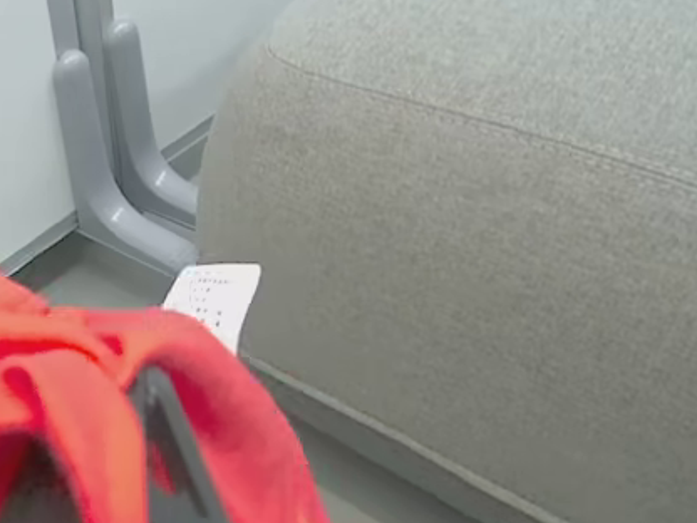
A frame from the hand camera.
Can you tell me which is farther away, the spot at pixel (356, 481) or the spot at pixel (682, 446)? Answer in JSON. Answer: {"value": "spot at pixel (356, 481)"}
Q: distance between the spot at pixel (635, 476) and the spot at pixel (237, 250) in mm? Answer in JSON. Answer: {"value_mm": 262}
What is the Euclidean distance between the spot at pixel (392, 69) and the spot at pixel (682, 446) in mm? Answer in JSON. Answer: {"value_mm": 242}
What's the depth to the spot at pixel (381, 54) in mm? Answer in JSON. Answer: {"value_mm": 497}
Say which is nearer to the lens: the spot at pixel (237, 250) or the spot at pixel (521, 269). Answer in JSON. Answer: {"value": "spot at pixel (521, 269)"}
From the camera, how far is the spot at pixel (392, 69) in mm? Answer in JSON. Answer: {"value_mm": 489}
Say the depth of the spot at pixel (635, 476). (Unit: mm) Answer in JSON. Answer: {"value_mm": 478}
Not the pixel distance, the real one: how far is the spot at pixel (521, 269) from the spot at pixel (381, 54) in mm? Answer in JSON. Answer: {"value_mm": 144}
